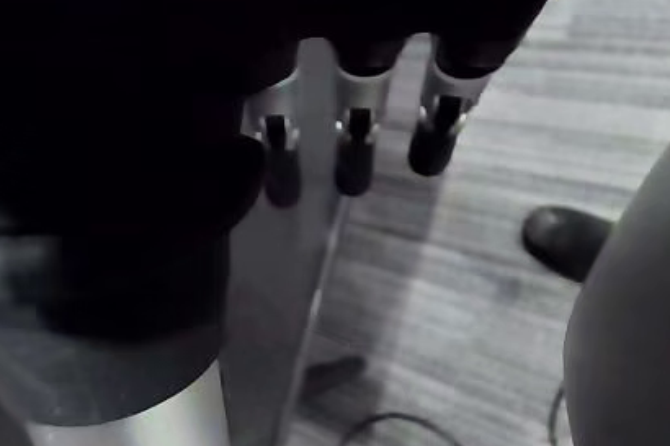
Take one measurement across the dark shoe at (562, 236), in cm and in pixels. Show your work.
True size ≈ 7.0 cm
Edges: (548, 266), (576, 209)
Size in pixels = √((576 − 548)² + (266 − 209)²) = 64 px
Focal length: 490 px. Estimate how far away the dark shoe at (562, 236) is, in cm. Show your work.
Distance = focal length × true size ÷ size in pixels = 490 × 7.0 ÷ 64 = 53.6 cm
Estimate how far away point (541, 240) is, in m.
0.542
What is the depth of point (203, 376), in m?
0.151
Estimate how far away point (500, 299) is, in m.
0.573
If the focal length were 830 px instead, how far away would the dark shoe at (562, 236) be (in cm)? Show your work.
Distance = focal length × true size ÷ size in pixels = 830 × 7.0 ÷ 64 = 90.8 cm
